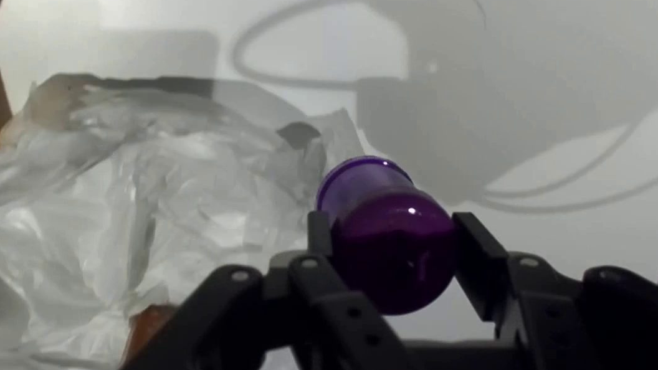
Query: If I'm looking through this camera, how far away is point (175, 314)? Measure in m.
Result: 0.102 meters, roughly.
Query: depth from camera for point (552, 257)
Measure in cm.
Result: Around 41.5 centimeters.
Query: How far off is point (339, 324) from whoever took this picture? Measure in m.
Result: Estimated at 0.093 meters.
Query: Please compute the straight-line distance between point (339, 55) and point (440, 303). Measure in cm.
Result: About 24.5 centimeters, straight-line.
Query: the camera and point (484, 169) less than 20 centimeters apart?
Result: No
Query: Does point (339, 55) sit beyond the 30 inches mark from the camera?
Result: No
